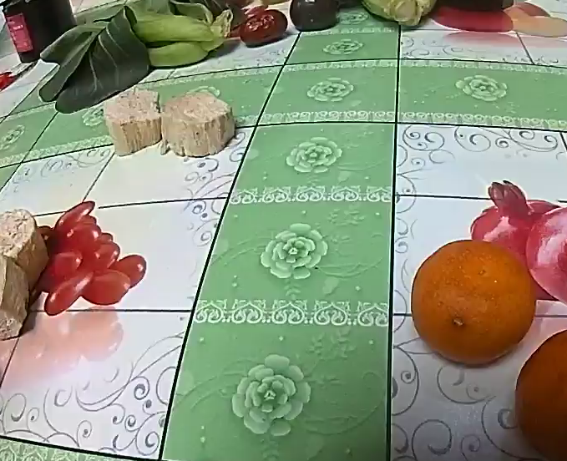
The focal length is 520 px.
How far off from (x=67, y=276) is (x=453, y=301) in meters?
0.14

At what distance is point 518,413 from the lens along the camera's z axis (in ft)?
0.33

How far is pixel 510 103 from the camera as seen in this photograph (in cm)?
20.5

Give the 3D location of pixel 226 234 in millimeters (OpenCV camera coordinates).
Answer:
(-19, 1, 173)

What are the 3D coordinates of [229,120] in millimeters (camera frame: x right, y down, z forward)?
(-23, -45, 207)

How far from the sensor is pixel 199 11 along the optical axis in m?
0.28

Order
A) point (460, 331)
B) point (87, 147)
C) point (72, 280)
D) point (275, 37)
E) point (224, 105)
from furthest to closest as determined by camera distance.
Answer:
point (275, 37) > point (87, 147) > point (224, 105) > point (72, 280) > point (460, 331)

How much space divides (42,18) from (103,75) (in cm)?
15.8

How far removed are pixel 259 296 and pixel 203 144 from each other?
0.08m

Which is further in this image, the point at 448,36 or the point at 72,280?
the point at 448,36

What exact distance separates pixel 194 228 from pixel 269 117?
2.73 inches

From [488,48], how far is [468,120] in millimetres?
79

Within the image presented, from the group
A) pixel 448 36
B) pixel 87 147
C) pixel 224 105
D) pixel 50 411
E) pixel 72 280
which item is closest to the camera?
pixel 50 411

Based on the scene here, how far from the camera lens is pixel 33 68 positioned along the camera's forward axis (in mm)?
372

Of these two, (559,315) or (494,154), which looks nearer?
(559,315)

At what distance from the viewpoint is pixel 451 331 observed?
11.1cm

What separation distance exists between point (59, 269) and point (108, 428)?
0.239 feet

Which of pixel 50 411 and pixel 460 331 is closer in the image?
pixel 460 331

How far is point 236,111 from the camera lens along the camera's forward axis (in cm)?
23.2

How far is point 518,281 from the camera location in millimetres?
110

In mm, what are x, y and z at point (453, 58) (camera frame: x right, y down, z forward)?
(81, -91, 242)

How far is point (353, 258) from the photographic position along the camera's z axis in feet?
0.51

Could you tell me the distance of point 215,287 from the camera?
15.7 cm
